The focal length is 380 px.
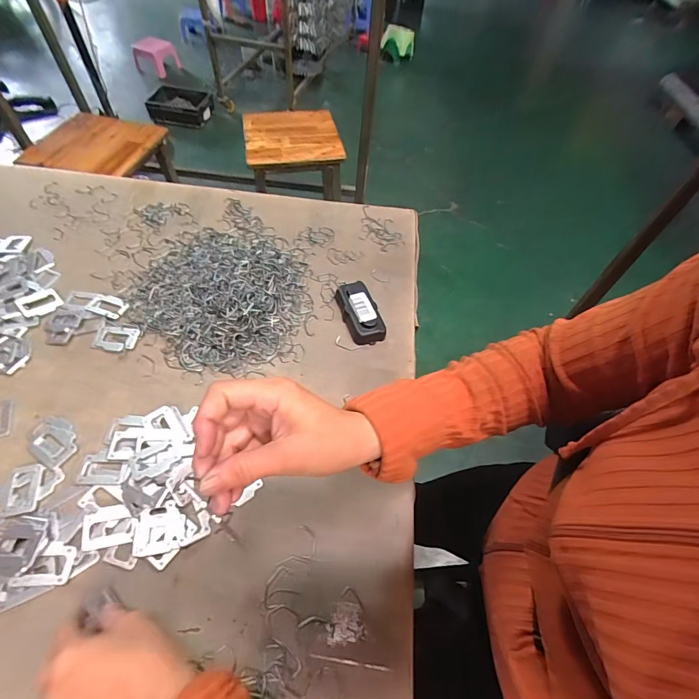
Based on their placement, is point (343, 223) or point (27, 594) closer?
point (27, 594)

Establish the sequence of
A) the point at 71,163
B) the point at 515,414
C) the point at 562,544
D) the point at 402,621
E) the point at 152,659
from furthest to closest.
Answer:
the point at 71,163 → the point at 402,621 → the point at 515,414 → the point at 152,659 → the point at 562,544

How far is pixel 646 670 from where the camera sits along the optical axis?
0.580ft

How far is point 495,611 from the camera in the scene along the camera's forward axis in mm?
368

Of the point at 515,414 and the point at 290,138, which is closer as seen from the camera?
the point at 515,414

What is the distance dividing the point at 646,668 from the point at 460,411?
0.547 ft

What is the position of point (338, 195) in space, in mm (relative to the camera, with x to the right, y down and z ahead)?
(-47, -680, 1674)

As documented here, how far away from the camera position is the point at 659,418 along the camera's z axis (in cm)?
22.1

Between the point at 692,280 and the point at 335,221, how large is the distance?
1.865 ft

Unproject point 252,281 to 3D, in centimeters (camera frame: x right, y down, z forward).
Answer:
(-14.8, -10.4, 57.5)

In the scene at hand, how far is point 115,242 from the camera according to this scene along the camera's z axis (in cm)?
63.7

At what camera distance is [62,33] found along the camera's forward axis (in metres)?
1.723

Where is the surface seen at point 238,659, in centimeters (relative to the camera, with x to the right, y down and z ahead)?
(-10.1, 28.2, 34.4)

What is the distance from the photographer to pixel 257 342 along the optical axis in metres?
0.537

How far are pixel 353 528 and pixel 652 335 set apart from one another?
1.086ft

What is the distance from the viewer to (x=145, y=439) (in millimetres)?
437

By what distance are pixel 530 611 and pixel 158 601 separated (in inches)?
13.79

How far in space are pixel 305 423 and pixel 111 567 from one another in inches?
11.98

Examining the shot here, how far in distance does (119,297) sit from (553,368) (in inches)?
23.05

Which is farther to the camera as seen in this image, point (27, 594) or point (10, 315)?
point (10, 315)

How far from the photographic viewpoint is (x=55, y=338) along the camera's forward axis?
1.717 feet

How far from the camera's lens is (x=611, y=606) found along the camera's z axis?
198 millimetres

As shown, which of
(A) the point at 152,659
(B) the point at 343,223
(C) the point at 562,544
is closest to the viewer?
(C) the point at 562,544
